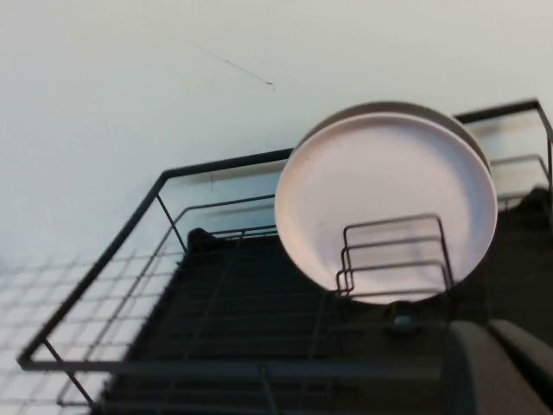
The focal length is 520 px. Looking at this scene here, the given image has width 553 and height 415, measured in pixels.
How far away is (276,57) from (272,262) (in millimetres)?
217

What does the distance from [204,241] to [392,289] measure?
0.857ft

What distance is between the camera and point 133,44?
54.7cm

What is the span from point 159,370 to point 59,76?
381 mm

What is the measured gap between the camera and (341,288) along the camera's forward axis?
0.490 m

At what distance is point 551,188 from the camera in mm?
506

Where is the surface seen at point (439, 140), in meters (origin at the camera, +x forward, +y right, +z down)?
(0.433, 0.140, -0.060)

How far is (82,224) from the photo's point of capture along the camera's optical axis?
709 mm

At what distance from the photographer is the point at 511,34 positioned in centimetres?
46.1

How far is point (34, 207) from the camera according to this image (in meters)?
0.710

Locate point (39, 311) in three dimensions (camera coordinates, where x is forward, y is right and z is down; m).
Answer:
(0.643, -0.281, 0.120)

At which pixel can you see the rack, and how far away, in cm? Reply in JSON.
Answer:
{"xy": [217, 321], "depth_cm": 52.8}

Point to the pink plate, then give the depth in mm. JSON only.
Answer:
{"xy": [389, 199], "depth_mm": 465}

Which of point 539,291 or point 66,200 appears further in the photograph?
point 66,200

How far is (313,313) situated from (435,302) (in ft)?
0.364

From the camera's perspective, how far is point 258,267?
1.892 feet

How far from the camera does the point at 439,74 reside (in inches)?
19.43

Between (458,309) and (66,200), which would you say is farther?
(66,200)
